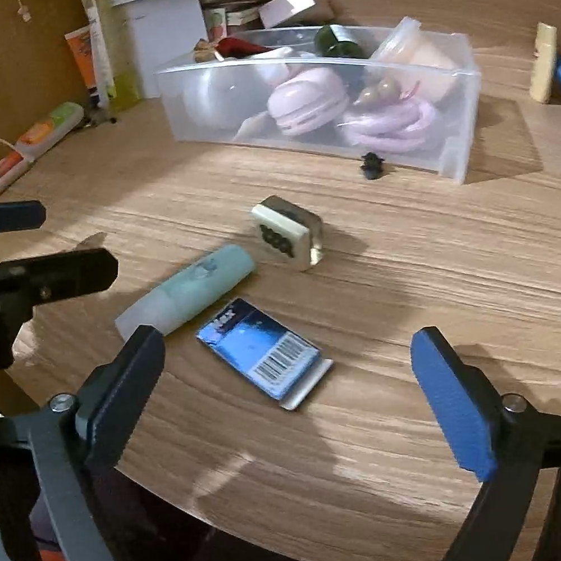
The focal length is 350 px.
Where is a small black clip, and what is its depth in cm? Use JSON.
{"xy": [372, 165], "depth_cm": 22.4}
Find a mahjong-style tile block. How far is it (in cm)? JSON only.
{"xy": [289, 233], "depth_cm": 15.8}
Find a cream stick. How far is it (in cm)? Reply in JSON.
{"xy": [543, 64], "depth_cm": 28.3}
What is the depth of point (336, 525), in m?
0.083
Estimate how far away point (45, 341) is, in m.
0.149
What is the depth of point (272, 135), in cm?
25.8
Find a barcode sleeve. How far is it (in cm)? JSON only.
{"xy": [271, 357], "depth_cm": 12.7}
